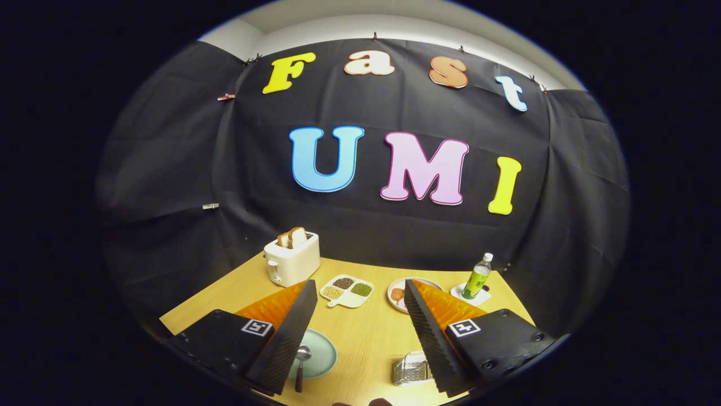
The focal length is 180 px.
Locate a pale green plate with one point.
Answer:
[323,355]

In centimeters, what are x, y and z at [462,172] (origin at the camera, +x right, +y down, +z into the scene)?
(41.8, -18.6, 70.4)

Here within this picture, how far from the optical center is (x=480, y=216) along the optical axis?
737mm

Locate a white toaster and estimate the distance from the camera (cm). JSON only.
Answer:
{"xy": [292, 260], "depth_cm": 53.7}

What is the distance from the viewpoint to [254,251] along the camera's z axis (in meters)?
0.96

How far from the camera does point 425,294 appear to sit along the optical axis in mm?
115

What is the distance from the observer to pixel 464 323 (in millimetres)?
64

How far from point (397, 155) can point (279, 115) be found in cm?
62.6

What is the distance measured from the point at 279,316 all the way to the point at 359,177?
725 mm

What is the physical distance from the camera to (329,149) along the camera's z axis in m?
0.75

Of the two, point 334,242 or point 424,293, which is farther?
point 334,242

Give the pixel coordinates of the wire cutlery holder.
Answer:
[411, 369]

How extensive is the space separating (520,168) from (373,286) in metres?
0.92

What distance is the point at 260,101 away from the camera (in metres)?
0.72

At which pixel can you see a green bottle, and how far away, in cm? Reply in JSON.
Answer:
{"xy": [477, 277], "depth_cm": 46.7}

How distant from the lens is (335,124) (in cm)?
72.2

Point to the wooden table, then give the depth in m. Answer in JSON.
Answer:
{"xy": [366, 332], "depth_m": 0.392}

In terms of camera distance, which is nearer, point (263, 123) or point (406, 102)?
point (406, 102)

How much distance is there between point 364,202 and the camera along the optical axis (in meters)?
0.79

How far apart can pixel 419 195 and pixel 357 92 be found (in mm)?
602

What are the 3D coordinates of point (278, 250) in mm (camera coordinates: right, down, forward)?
(-285, 149, 550)

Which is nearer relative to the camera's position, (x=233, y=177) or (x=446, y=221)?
(x=446, y=221)
